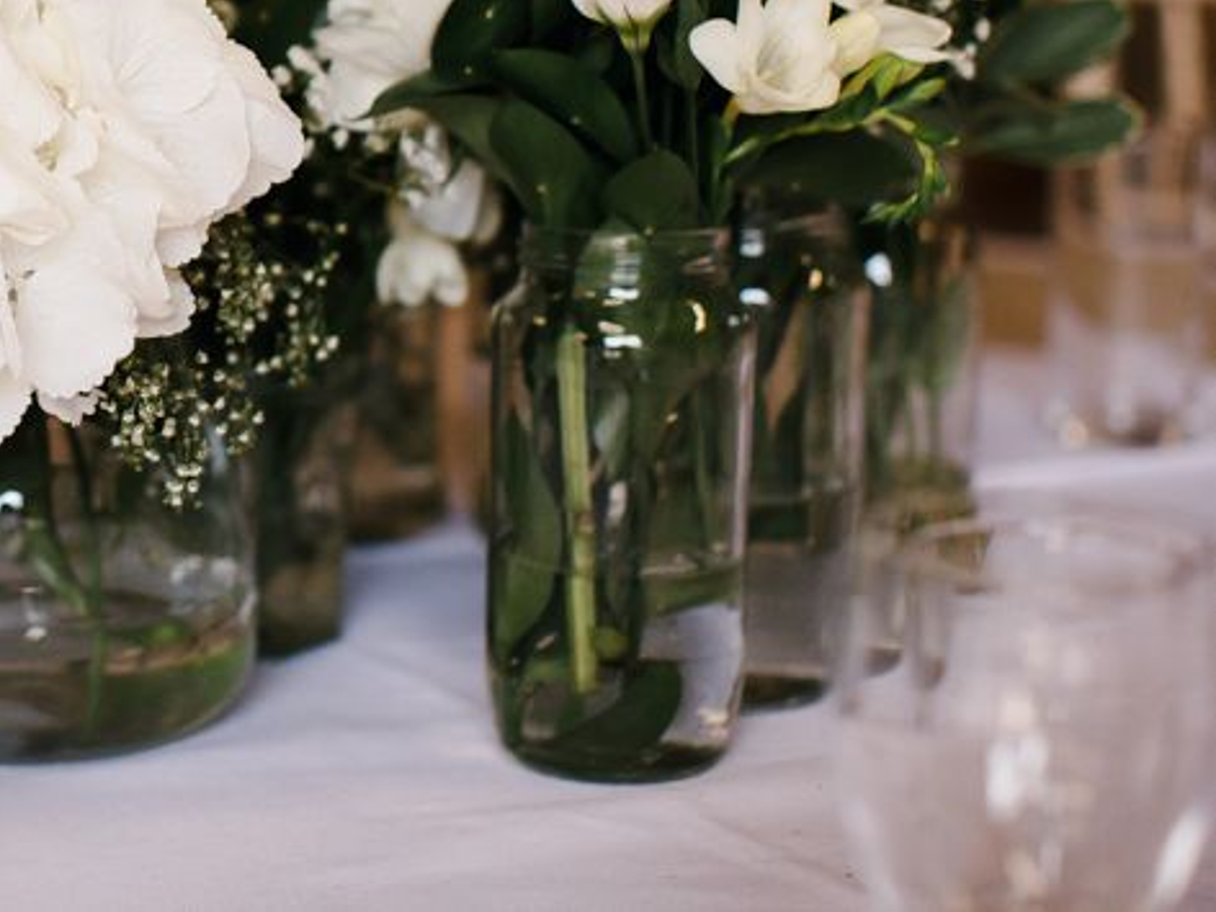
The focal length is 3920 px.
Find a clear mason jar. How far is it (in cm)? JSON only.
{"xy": [617, 503], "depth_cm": 95.4}
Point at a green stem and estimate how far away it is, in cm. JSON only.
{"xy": [578, 511], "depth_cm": 95.5}
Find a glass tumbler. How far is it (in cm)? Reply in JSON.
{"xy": [1129, 292], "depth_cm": 129.5}
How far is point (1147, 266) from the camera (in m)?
1.299
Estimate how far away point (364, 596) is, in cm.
110.9
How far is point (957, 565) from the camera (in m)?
0.766
